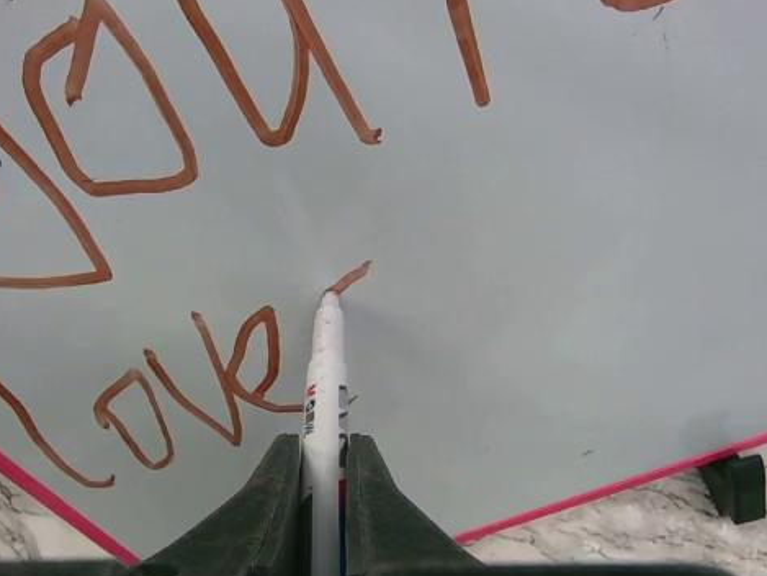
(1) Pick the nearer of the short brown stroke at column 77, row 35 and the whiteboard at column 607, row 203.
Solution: short brown stroke
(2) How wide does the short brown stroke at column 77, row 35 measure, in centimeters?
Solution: 2.8
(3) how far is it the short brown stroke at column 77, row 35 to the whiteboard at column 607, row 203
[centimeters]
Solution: 13.5
